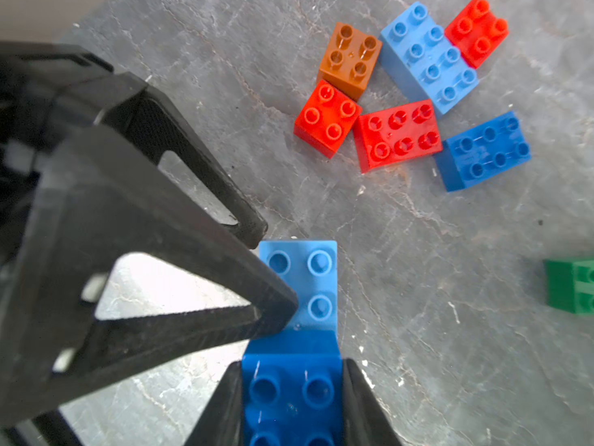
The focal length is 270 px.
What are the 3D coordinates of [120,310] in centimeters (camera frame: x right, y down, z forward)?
(-11.7, 5.4, 17.9)

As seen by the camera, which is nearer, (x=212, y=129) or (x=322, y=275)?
(x=322, y=275)

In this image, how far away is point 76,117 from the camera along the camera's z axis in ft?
0.20

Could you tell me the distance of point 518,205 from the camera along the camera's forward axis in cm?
19.6

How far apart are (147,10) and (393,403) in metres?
0.30

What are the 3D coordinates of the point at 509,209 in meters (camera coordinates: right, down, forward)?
(0.150, -0.009, 0.196)

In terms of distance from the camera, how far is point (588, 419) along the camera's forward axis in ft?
0.65

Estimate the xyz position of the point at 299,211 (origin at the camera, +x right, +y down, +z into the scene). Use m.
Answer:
(0.002, -0.008, 0.187)

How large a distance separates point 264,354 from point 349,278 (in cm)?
11.2

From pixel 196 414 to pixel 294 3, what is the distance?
0.885ft

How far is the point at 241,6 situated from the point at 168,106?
12.3 cm

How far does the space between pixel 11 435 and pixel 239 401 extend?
0.21m

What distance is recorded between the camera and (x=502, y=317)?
19.4 cm

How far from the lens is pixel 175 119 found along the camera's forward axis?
11.0 cm

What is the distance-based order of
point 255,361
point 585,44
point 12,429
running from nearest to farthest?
point 255,361, point 12,429, point 585,44

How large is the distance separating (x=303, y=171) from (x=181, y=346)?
0.13 metres

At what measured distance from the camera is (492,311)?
19.4cm

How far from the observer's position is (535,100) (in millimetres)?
198

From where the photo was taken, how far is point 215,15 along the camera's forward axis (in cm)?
18.5

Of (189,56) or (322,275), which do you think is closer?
(322,275)

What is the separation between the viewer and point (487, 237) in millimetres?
194

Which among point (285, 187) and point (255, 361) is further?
point (285, 187)

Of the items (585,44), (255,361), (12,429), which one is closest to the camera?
(255,361)
